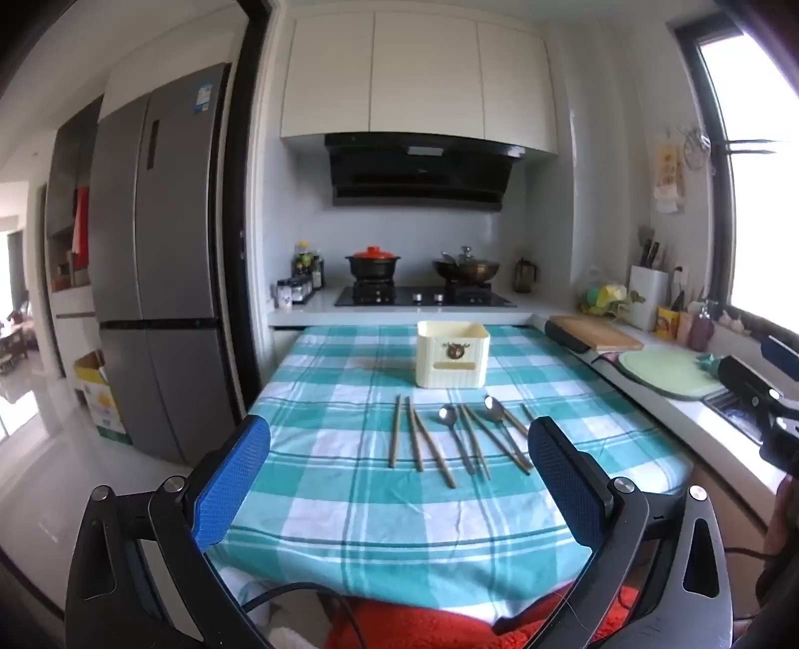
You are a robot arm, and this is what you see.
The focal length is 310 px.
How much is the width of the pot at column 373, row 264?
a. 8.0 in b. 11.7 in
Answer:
a.
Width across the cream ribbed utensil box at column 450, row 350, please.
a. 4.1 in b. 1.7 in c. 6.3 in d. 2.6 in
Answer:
c.
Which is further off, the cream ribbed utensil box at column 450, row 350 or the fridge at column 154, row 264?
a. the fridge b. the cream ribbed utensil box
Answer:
a.
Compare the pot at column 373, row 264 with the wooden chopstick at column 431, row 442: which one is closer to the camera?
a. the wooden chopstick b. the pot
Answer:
a.
